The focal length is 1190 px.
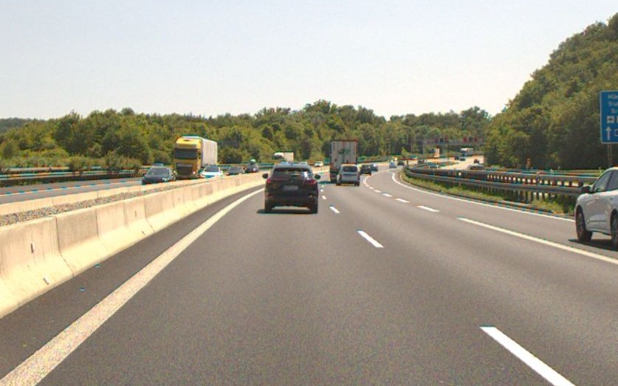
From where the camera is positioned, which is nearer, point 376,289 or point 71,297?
point 71,297

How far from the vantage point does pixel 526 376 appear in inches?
357

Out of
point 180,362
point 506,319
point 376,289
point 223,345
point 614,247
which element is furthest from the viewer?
point 614,247

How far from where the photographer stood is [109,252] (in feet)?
64.1

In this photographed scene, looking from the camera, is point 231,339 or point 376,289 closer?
point 231,339

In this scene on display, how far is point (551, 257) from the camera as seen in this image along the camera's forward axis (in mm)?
21332

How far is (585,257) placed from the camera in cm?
2136

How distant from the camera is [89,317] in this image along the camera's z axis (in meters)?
12.1

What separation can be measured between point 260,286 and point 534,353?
19.3 ft

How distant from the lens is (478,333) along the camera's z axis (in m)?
11.2

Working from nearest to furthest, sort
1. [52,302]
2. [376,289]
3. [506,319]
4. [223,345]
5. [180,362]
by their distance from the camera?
[180,362] → [223,345] → [506,319] → [52,302] → [376,289]

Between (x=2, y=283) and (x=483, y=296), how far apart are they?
5.75 metres

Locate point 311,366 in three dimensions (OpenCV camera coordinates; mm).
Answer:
(19, 1302, 9433)

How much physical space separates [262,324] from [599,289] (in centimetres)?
570

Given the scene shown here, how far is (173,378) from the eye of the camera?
28.6ft

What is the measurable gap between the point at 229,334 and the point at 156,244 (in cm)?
1251

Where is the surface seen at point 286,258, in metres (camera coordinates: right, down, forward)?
(-0.38, 1.06, 20.28)

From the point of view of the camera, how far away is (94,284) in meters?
15.5

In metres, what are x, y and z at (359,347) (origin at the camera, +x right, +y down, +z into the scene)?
(0.44, 1.27, 10.26)

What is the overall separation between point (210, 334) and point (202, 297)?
9.68 ft

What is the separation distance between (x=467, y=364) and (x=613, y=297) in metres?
5.61

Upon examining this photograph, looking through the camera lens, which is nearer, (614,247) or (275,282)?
(275,282)

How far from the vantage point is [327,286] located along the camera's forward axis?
1554 cm
